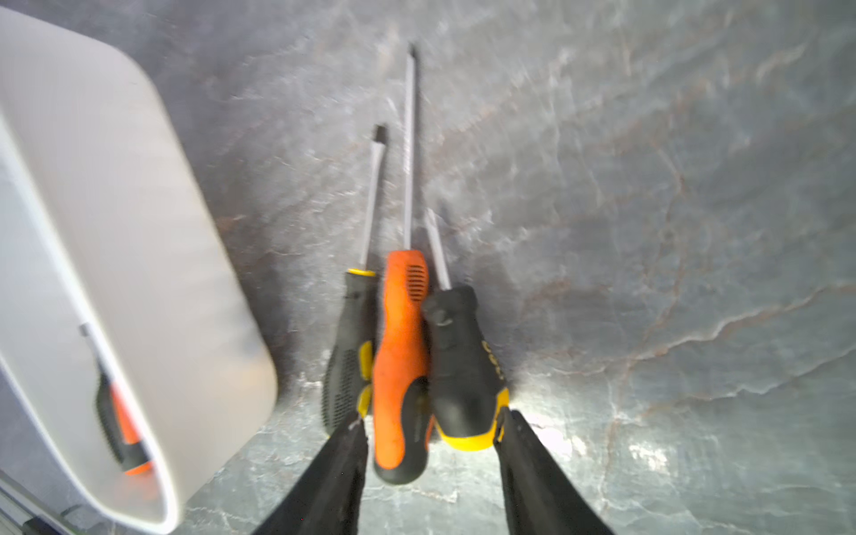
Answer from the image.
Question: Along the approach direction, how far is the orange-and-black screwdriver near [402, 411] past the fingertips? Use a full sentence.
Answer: In the pointing direction, the distance still to close between the jaws and the orange-and-black screwdriver near [402, 411] is 1.1 inches.

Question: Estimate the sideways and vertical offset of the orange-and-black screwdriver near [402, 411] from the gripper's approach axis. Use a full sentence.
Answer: The alignment correction needed for the orange-and-black screwdriver near [402, 411] in the tool frame is 0.5 inches left and 1.1 inches down.

